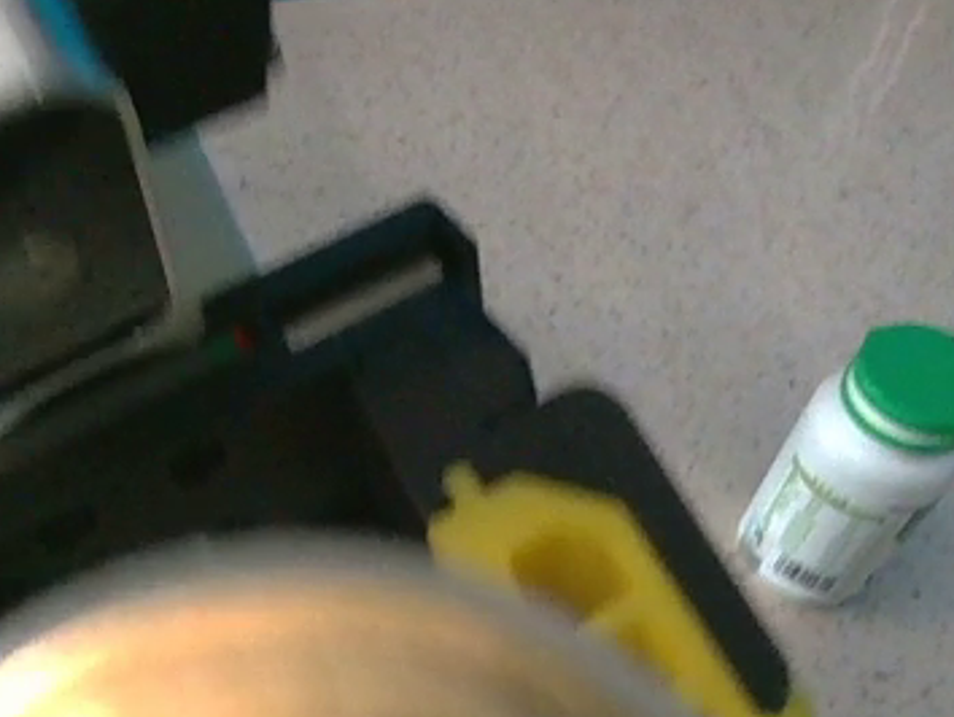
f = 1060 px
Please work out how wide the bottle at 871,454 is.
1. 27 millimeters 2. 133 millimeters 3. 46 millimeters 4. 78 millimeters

3.

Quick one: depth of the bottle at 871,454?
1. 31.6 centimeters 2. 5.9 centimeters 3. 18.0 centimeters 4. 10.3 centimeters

1.

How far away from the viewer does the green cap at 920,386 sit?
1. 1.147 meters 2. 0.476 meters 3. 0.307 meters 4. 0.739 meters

3.

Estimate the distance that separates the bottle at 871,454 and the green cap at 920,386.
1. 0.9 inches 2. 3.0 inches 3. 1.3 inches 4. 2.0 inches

1.

